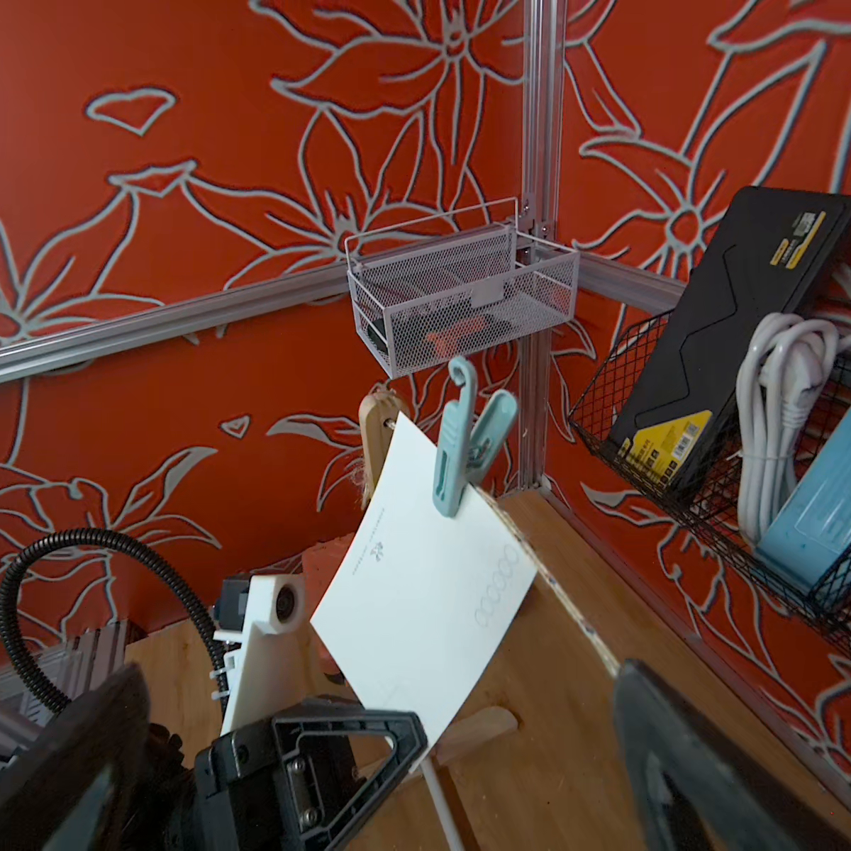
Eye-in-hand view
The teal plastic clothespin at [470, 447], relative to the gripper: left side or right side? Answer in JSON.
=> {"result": "right"}
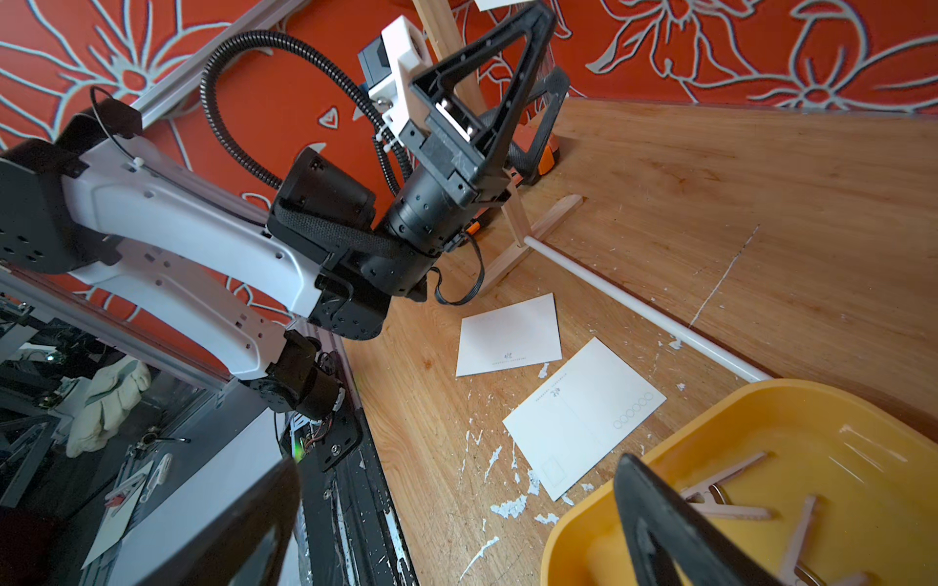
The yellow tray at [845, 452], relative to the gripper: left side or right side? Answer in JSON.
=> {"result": "right"}
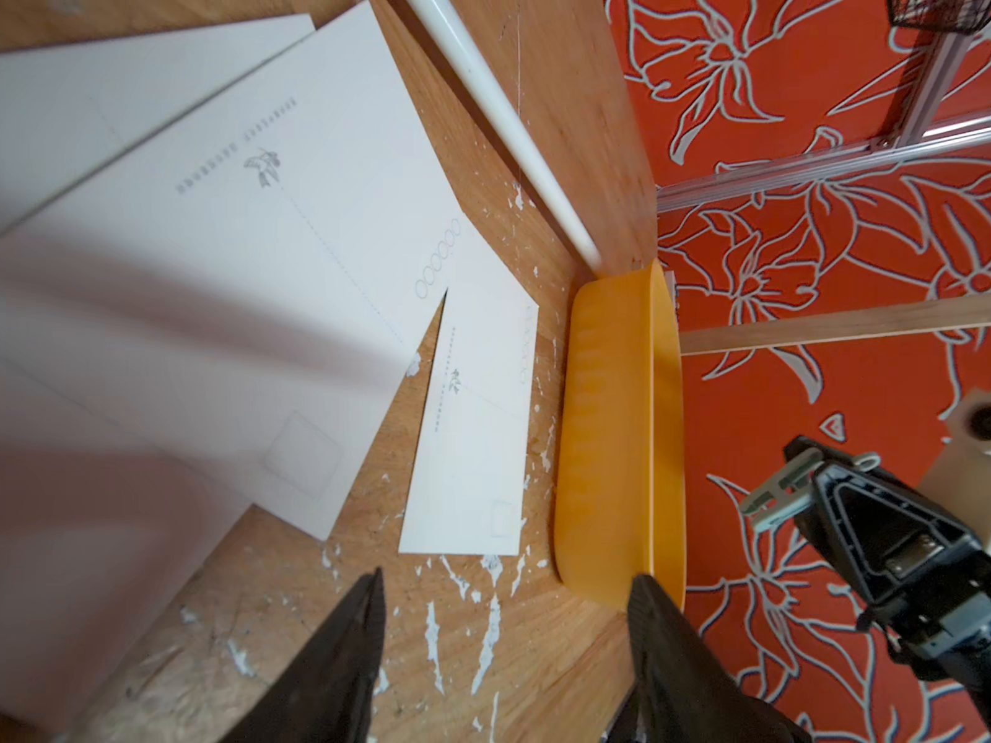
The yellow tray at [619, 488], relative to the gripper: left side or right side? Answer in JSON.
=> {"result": "right"}
